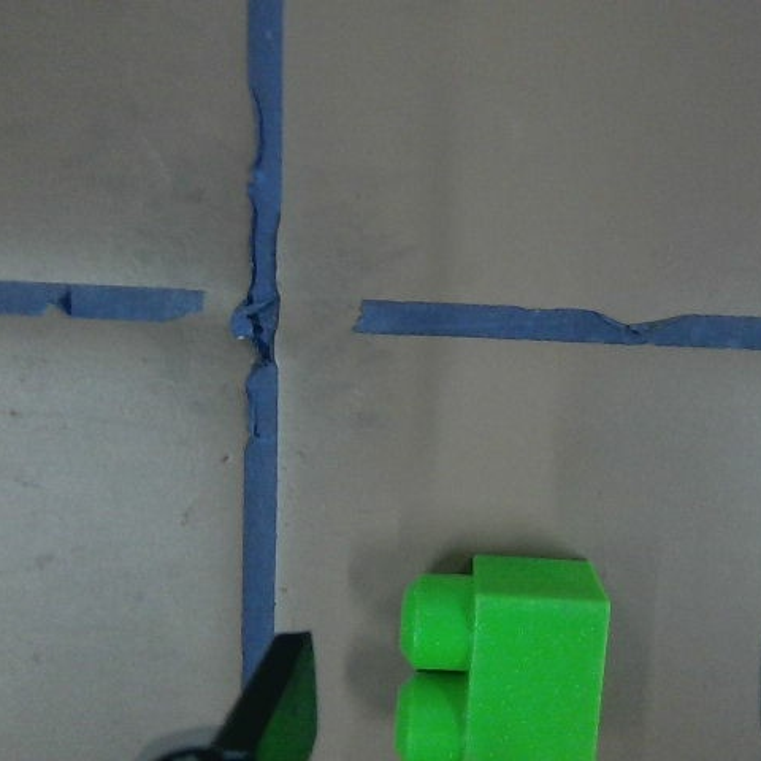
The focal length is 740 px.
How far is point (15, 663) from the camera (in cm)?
23.3
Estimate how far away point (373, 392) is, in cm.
22.4
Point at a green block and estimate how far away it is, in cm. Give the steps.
Location: (506, 641)
Edge pixels: (406, 655), (602, 665)
Apparent size = √((602 - 406)² + (665 - 655)²) = 196 px
Real size ≈ 5.5 cm
Distance = focal length · real size / apparent size = 740 · 5.5 / 196 = 20.8 cm
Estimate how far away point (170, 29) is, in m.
0.21
